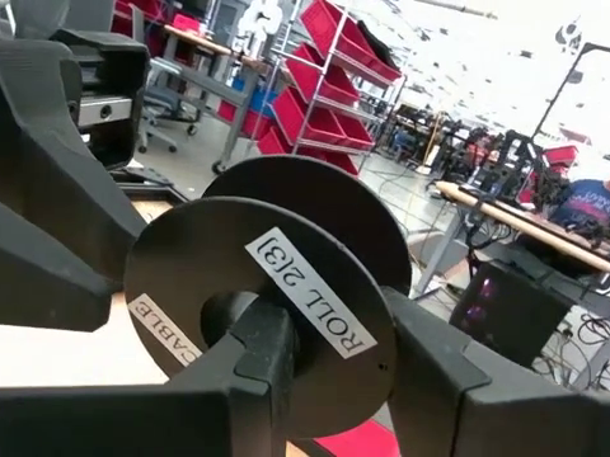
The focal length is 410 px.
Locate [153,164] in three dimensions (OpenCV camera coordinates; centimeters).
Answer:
(-114.0, -48.1, 305.8)

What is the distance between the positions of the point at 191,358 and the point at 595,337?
9.303 feet

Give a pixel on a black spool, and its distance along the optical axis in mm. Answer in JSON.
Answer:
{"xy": [270, 292], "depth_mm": 86}

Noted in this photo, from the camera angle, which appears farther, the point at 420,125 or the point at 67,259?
the point at 420,125

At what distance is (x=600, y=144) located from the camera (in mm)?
3439

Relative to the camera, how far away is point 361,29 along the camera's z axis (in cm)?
313.7

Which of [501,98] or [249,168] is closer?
[249,168]

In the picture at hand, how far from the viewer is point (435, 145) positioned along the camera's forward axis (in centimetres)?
492.3

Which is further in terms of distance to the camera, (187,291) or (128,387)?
(187,291)

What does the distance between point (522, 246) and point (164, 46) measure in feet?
10.871

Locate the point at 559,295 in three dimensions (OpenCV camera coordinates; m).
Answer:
(1.321, 0.347, 2.132)

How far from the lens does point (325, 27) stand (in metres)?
2.829

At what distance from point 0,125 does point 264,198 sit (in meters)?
0.073

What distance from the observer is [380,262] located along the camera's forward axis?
0.350ft

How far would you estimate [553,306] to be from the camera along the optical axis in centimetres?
208.9

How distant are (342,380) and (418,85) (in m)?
5.217

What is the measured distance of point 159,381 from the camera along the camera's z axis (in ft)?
1.036

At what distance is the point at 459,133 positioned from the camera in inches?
187.83
